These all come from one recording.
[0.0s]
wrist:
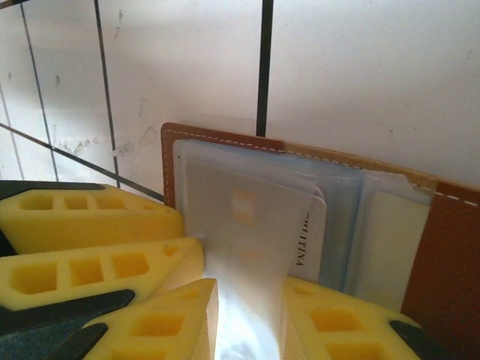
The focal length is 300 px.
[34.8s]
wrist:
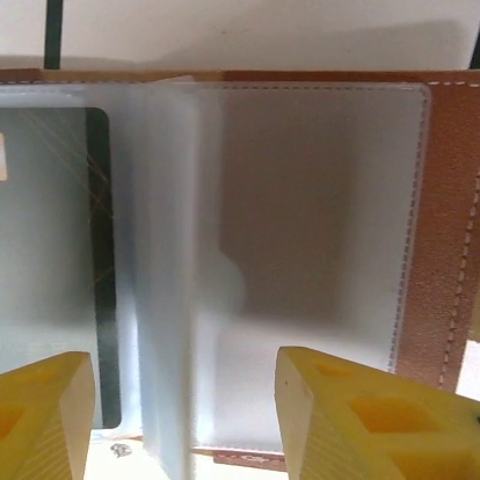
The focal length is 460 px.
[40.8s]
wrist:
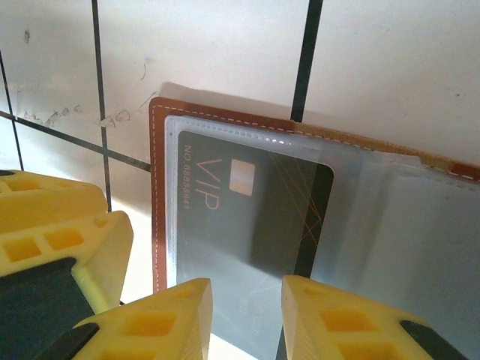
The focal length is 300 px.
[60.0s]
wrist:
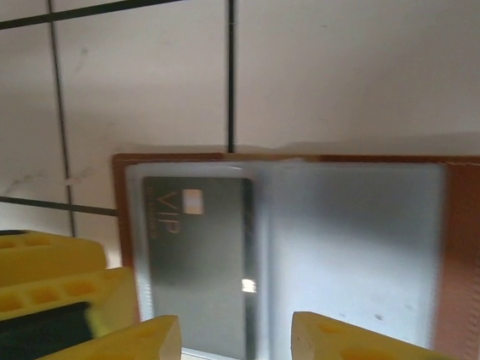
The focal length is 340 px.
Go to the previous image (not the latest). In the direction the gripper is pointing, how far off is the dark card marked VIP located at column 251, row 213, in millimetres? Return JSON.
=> {"estimate_mm": 14}
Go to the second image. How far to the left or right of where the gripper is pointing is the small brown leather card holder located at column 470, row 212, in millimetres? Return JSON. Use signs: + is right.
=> {"right_mm": 62}
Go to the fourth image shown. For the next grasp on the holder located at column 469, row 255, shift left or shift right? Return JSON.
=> {"estimate": "right"}
